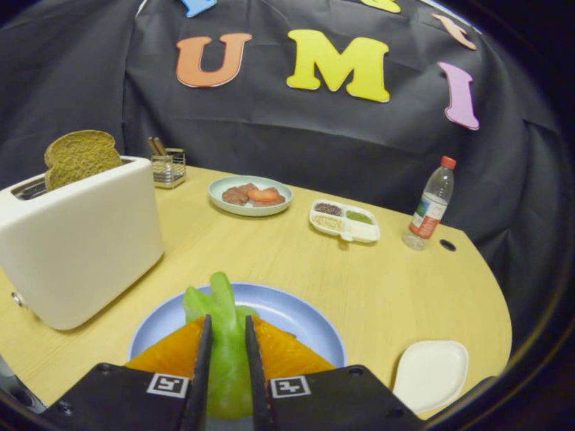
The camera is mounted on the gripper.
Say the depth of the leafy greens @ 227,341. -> The camera is 116 mm from the leafy greens @ 227,341.
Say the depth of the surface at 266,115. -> The camera is 739 mm from the surface at 266,115.
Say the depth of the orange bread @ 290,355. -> The camera is 90 mm from the orange bread @ 290,355.
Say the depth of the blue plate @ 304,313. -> The camera is 229 mm from the blue plate @ 304,313.
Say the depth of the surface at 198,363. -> The camera is 75 mm from the surface at 198,363.
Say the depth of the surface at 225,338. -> The camera is 119 mm from the surface at 225,338.
